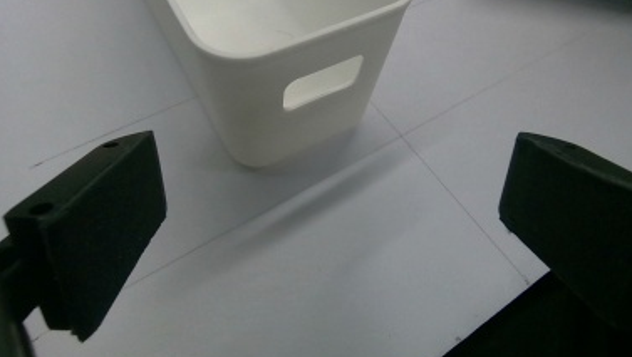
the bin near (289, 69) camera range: 0.139 m
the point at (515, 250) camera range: 0.199 m
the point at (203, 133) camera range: 0.221 m
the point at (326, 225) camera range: 0.198 m
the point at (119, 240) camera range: 0.074 m
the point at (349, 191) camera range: 0.209 m
